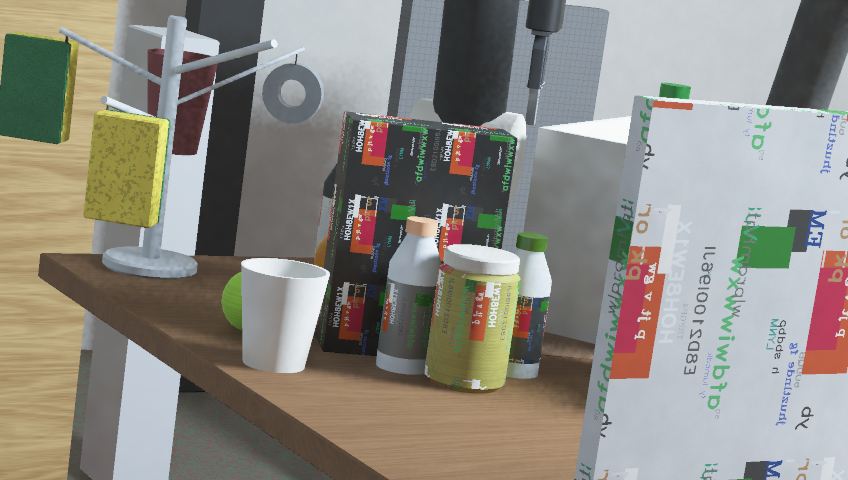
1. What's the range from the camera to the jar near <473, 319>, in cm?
approximately 178 cm
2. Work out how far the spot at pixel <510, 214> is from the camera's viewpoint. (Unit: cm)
approximately 398 cm
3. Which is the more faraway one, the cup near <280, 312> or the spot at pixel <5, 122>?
the spot at pixel <5, 122>
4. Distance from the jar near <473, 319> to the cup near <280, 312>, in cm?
approximately 18 cm
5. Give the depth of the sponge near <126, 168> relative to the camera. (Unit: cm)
approximately 198 cm
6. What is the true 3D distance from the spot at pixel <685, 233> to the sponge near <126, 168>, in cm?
approximately 87 cm
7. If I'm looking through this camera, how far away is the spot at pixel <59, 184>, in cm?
approximately 351 cm
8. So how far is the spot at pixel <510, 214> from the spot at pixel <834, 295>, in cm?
approximately 265 cm
